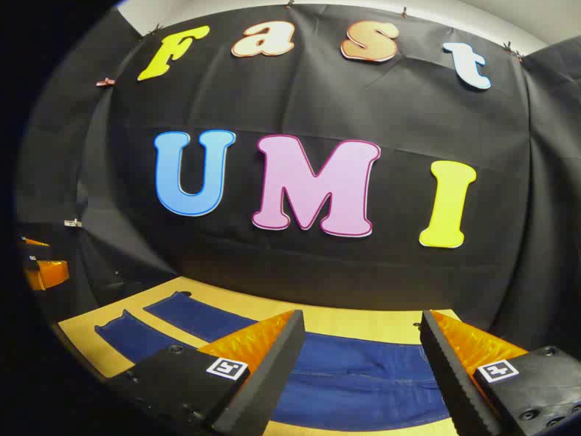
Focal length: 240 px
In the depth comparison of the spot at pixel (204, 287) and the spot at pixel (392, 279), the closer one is the spot at pixel (392, 279).
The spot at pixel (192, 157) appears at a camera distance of 76.0 cm.
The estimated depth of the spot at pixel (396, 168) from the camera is 63.1 cm.
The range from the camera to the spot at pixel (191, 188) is 77.8 cm.
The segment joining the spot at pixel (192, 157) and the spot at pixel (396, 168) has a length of 68.1 cm.
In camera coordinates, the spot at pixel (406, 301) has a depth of 68.6 cm.
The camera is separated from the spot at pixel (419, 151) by 61.1 cm.
